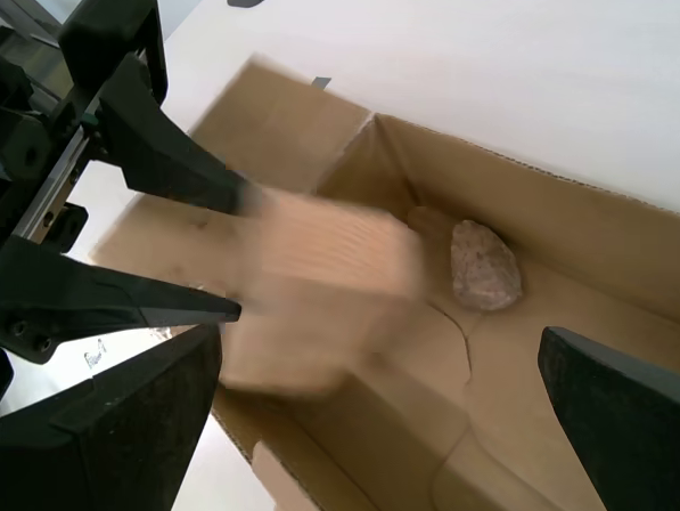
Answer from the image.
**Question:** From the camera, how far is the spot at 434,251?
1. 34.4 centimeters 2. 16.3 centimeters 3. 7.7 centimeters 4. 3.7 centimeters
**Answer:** 1

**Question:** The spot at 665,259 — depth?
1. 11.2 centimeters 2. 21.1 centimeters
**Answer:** 2

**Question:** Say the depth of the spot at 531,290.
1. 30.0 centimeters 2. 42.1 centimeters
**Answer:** 1

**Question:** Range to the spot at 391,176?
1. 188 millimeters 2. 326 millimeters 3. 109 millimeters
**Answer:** 2

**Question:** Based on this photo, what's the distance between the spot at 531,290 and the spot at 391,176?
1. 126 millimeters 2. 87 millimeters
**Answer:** 1

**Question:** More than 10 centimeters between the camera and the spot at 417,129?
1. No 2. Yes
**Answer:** 2

